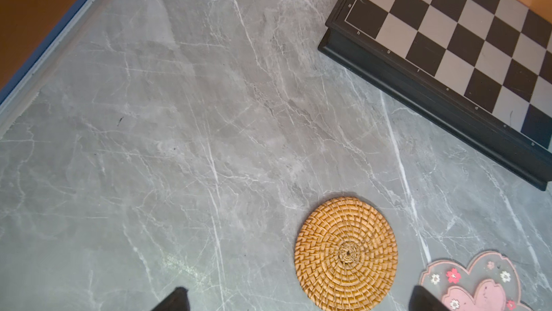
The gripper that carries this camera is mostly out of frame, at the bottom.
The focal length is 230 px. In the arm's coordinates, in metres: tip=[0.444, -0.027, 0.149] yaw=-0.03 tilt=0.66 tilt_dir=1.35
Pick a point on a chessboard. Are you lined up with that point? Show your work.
Chessboard: at (451, 35)
Going straight down, the gripper lands at: (277, 251)
Gap right in the image ≈ 0.182 m
Gap up in the image ≈ 0.211 m
Image right, in the arm's axes = (cos(yaw), sin(yaw)) = (cos(-0.03), sin(-0.03)) = (1.000, -0.030)
Image up, in the arm's axes = (-sin(yaw), cos(yaw)) = (0.030, 1.000)
Move = gap right × image right + gap up × image up = 0.182 × (1.000, -0.030) + 0.211 × (0.030, 1.000) = (0.188, 0.206) m
New position = tip + move = (0.444, -0.027) + (0.188, 0.206) = (0.632, 0.179) m
Distance to move = √(0.188² + 0.206²) = 0.279 m
Lined up (within 0.02 m)? 0.279 ≥ 0.02, so no
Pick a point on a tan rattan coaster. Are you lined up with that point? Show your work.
Tan rattan coaster: at (345, 248)
Going straight down, the gripper lands at: (277, 251)
Gap right in the image ≈ 0.068 m
Gap up in the image ≈ 0.002 m
Image right, in the arm's axes = (cos(yaw), sin(yaw)) = (cos(-0.03), sin(-0.03)) = (1.000, -0.030)
Image up, in the arm's axes = (-sin(yaw), cos(yaw)) = (0.030, 1.000)
Move = gap right × image right + gap up × image up = 0.068 × (1.000, -0.030) + 0.002 × (0.030, 1.000) = (0.068, 0.000) m
New position = tip + move = (0.444, -0.027) + (0.068, 0.000) = (0.512, -0.027) m
Distance to move = √(0.068² + 0.000²) = 0.068 m
Lined up (within 0.02 m)? 0.068 ≥ 0.02, so no
